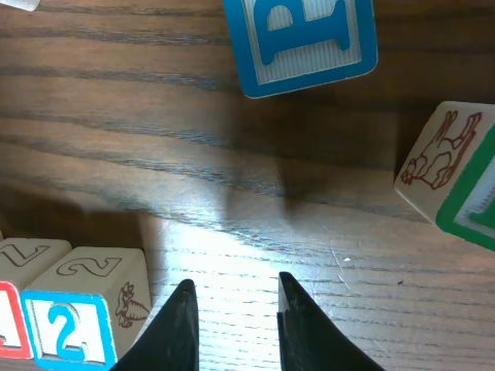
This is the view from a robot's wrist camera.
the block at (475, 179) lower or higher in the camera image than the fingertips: higher
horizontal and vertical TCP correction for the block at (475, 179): 5.6 cm right / 4.1 cm up
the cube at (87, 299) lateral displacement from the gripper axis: 4.2 cm left
